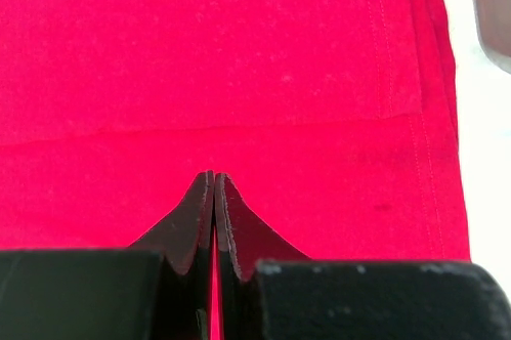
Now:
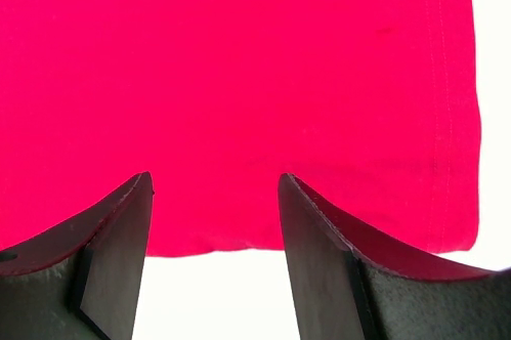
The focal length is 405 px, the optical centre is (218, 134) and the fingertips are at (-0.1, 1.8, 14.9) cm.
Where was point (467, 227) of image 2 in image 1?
out of view
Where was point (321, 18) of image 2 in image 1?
[320, 199]
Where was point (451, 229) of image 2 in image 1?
out of view
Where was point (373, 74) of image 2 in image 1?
[374, 248]
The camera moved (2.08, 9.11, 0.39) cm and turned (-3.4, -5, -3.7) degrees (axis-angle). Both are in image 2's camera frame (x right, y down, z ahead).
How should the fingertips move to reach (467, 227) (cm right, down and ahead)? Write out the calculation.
Same point in image 1: out of view, so can't triangulate
Depth ≈ 22.5 cm
Right of the camera ≈ 14.1 cm
Down from the camera ≈ 5.3 cm
From the fingertips = (right, down, depth) − fingertips = (14.1, 5.3, 22.5) − (-0.1, 1.8, 14.9) = (14.2, 3.5, 7.6) cm
Would closing now pinch that exact spot? no
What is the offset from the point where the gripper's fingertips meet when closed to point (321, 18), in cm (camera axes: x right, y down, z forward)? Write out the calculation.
Same point in image 1: (320, 199)
Lens distortion: small
Without the rotation = (320, 199) rotated by (3.4, 5, 3.7) degrees = (354, 184)
Parallax in y = 184 − 18 = 166 px
Pixels from centre = 184 − 134 = 50 px
Depth = (focal length × move down − pixels from centre × move ahead) ÷ parallax = (405 × 9.11 − 50 × 0.39) ÷ 166 = (3689.55 − 19.5) ÷ 166 = 3670.05 ÷ 166 = 22.1 cm
Right of the camera = (x − centre x) × depth ÷ focal length = (321 − 218) × 22.1 ÷ 405 = 5.6 cm
Down from the camera = (y − centre y) × depth ÷ focal length = (18 − 134) × 22.1 ÷ 405 = -6.3 cm
From the fingertips = (right, down, depth) − fingertips = (5.6, -6.3, 22.1) − (-0.1, 1.8, 14.9) = (5.7, -8.1, 7.2) cm
Would closing now pinch that exact spot? no
